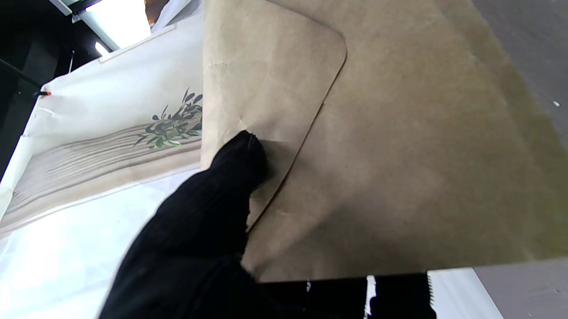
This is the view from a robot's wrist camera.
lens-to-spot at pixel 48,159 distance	32.5 inches
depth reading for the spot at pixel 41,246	23.4 inches
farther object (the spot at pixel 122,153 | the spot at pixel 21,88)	The spot at pixel 21,88
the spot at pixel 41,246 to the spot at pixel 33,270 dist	2.3 inches
